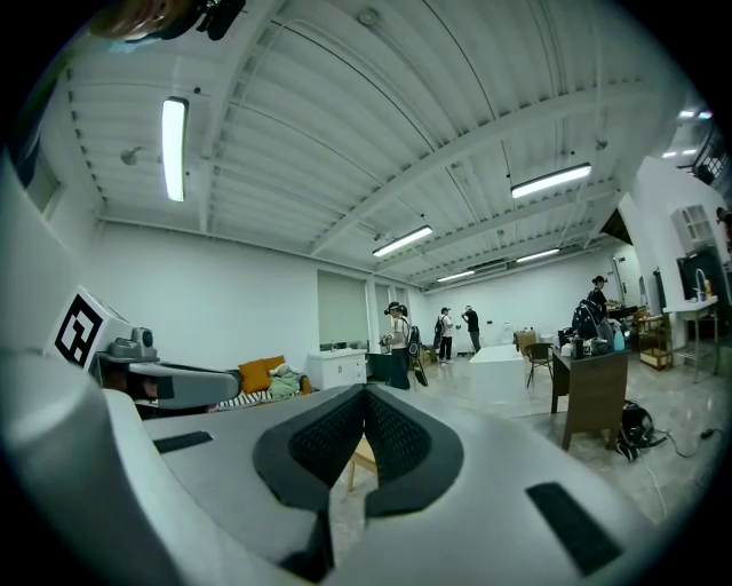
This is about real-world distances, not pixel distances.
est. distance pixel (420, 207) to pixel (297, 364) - 10.7 feet
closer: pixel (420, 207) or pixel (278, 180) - pixel (278, 180)
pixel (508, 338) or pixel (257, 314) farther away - pixel (508, 338)
